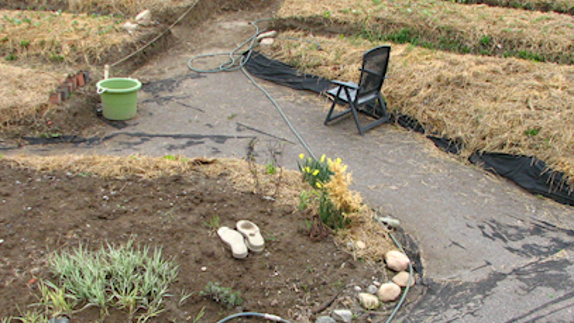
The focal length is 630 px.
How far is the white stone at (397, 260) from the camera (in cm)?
489.5
